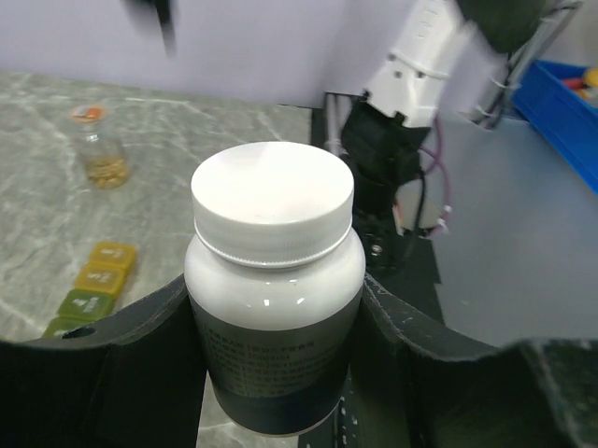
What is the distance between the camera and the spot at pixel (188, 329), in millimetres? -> I'd estimate 104 mm.
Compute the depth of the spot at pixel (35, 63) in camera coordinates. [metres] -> 0.648 m.
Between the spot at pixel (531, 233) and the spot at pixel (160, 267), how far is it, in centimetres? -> Roughly 47.7 cm in a straight line.
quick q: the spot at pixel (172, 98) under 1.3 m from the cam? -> yes
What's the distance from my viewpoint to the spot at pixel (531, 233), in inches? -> Depth: 19.4 in.
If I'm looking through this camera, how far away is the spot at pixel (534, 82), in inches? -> The depth is 27.0 in.
